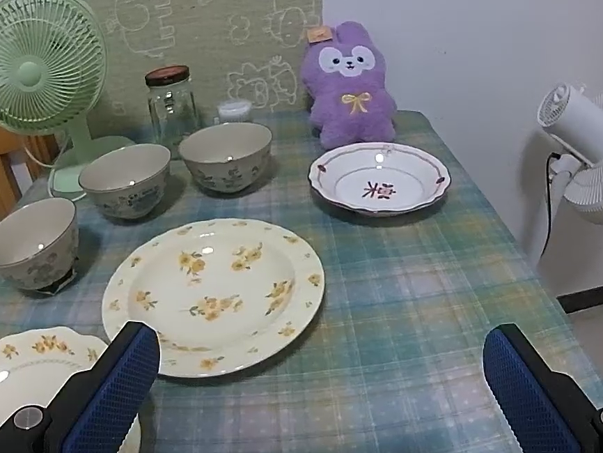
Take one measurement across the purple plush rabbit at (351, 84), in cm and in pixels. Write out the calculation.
Physical size ≈ 12.2 cm
Opposite edges: (309, 93), (384, 78)
Size in the image = √((384 − 309)² + (93 − 78)²) = 76 px
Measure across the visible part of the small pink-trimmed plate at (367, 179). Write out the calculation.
Physical size ≈ 17.5 cm
Opposite edges: (309, 179), (450, 179)
Size in the image = 450 − 309 = 141 px
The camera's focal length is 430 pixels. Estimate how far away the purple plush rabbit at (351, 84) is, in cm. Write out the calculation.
Distance from the camera = focal length × physical size ÷ size in the image = 430 × 12.2 ÷ 76 = 69.0 cm
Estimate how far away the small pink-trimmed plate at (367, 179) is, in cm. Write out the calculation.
Distance from the camera = focal length × physical size ÷ size in the image = 430 × 17.5 ÷ 141 = 53.4 cm
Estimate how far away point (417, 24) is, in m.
0.711
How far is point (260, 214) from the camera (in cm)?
52.3
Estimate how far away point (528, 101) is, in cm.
80.8
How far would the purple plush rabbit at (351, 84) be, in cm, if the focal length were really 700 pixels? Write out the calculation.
Distance from the camera = focal length × physical size ÷ size in the image = 700 × 12.2 ÷ 76 = 112.4 cm
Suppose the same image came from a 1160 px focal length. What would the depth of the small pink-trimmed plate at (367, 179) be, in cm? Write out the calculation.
Distance from the camera = focal length × physical size ÷ size in the image = 1160 × 17.5 ÷ 141 = 144.0 cm
